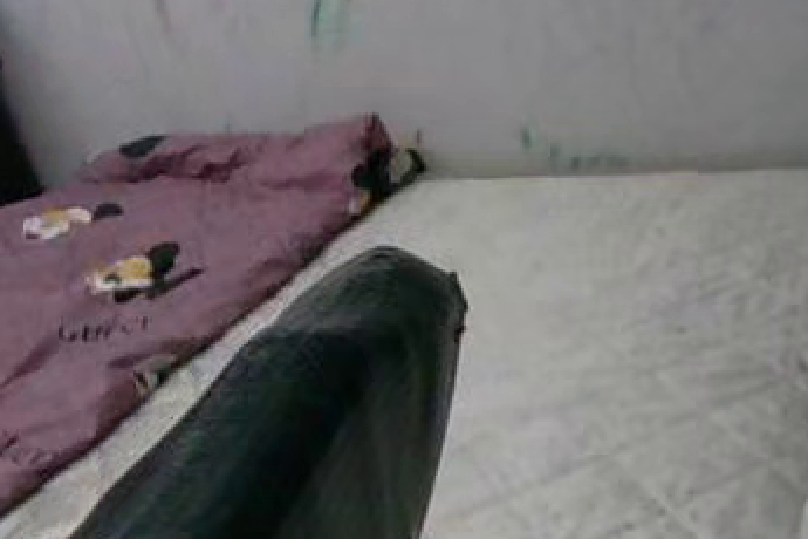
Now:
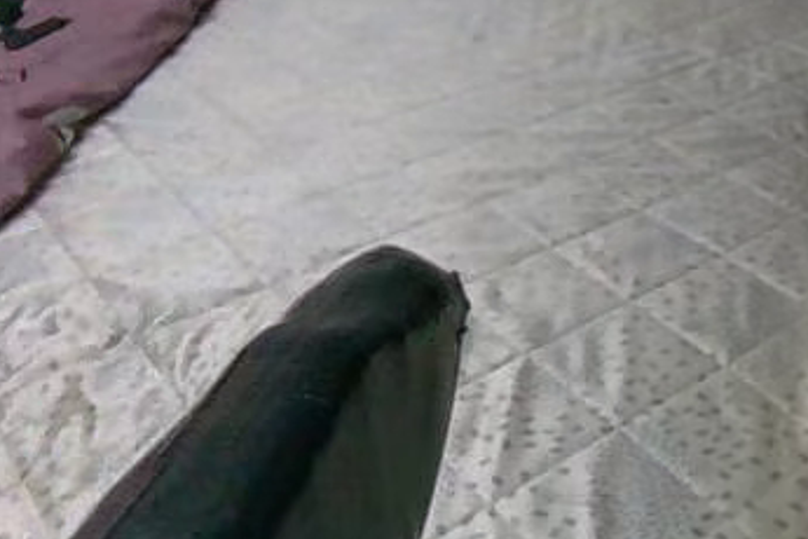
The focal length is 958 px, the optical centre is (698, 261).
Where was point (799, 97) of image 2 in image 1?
out of view
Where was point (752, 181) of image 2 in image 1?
[732, 423]
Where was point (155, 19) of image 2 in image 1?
[264, 267]
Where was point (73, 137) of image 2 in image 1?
[157, 381]
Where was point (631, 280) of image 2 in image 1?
[564, 537]
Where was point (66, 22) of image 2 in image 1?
[198, 272]
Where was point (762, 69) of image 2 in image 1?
[792, 291]
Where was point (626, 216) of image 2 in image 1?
[591, 464]
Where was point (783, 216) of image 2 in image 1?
[750, 464]
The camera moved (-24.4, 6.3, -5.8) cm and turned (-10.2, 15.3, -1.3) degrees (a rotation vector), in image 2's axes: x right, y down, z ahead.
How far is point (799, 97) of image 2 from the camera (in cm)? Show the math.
Same point in image 1: out of view, so can't triangulate
Depth ≈ 102.3 cm
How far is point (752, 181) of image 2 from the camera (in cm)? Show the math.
Same point in image 1: (732, 423)
Lens distortion: small
With the camera's turn undone = (732, 423) rotated by (10.2, -15.3, 1.3) degrees = (471, 250)
Shift in x = 471 - 752 = -281 px
Pixels from centre = 471 - 698 = -227 px
Depth = (focal length × move right - pixels from centre × move ahead) / shift = (958 × (-24.4) - (-227) × (-5.8)) / (-281) = (-23375.2 - 1316.6) / (-281) = -24691.8 / (-281) = 87.9 cm
